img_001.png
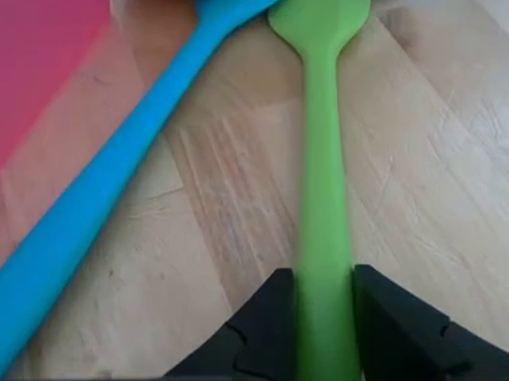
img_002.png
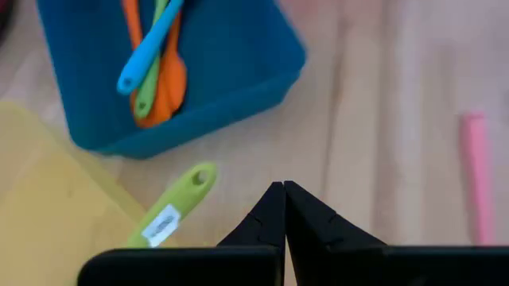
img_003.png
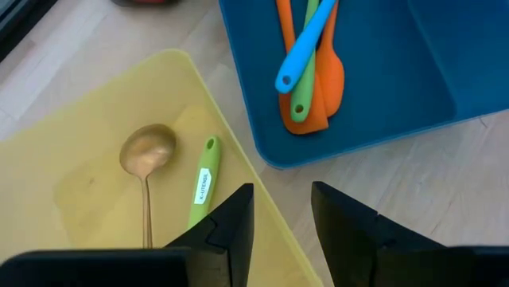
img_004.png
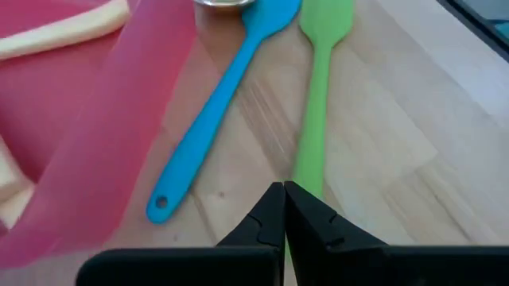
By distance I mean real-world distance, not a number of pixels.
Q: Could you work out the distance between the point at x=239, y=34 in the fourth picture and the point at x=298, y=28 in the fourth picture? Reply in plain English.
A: As the crow flies, the point at x=239, y=34 in the fourth picture to the point at x=298, y=28 in the fourth picture is 4 centimeters.
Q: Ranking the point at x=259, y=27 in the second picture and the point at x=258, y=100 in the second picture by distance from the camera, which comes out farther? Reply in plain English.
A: Between the point at x=259, y=27 in the second picture and the point at x=258, y=100 in the second picture, the object deeper in the scene is the point at x=259, y=27 in the second picture.
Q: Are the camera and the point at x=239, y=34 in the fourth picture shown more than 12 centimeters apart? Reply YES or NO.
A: YES
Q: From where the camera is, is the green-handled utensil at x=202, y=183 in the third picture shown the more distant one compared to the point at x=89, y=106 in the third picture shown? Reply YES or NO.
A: NO
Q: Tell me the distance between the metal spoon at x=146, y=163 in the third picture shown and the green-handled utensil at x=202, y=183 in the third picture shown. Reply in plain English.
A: Straight-line distance, the metal spoon at x=146, y=163 in the third picture shown to the green-handled utensil at x=202, y=183 in the third picture shown: 5 centimeters.
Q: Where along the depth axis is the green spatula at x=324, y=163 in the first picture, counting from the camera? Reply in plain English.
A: Along the camera's viewing axis, the green spatula at x=324, y=163 in the first picture is 12 centimeters out.
